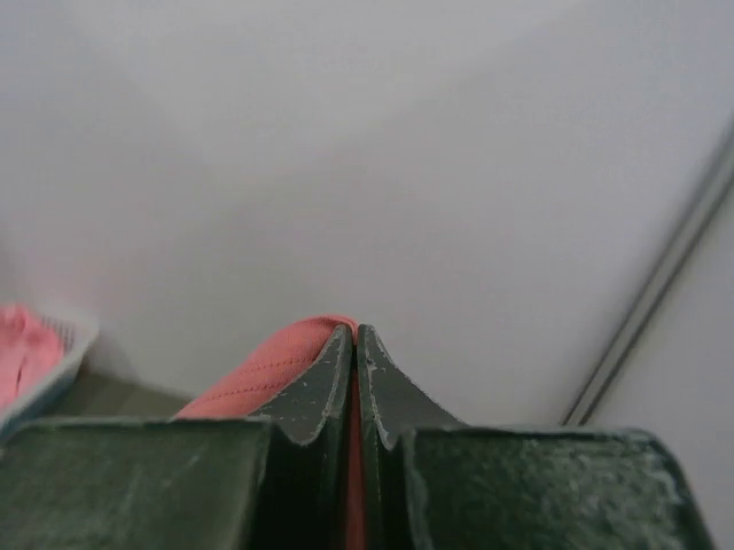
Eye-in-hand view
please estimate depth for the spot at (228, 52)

0.544 meters.

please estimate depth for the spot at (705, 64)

0.477 meters.

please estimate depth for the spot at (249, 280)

0.669 meters.

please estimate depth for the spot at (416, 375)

0.695 meters.

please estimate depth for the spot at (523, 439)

0.033 meters.

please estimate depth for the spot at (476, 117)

0.534 meters.

